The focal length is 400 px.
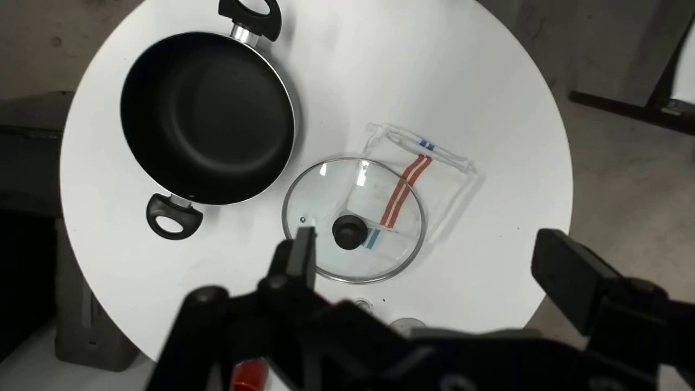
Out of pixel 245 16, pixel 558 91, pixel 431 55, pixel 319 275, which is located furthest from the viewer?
pixel 558 91

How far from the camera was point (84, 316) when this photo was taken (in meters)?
1.343

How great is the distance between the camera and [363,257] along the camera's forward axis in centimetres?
72.9

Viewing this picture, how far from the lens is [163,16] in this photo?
60.9 cm

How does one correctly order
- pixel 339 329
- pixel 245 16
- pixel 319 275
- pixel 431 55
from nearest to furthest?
pixel 339 329, pixel 245 16, pixel 431 55, pixel 319 275

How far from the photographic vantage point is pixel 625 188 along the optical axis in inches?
56.10

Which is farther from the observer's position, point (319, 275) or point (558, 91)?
point (558, 91)

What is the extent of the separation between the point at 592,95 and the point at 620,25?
23.4 centimetres

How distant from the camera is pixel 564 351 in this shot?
0.302 ft

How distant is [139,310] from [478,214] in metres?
0.692

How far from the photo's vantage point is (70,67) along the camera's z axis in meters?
1.436

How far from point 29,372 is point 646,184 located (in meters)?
2.241

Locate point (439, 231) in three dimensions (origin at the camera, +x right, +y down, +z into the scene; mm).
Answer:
(155, 59, 680)

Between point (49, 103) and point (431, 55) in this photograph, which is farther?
point (49, 103)

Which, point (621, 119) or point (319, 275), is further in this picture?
point (621, 119)

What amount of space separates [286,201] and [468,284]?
37.1 cm

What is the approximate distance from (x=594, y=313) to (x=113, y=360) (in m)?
1.650

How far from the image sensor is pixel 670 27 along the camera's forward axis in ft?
4.064

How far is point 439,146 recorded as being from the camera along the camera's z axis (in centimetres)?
65.7

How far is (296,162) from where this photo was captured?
683mm

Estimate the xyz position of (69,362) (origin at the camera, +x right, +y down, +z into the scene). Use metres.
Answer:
(-0.987, 0.586, 1.412)

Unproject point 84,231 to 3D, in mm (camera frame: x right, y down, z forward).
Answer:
(-497, 65, 752)

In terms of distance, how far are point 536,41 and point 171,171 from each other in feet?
3.879
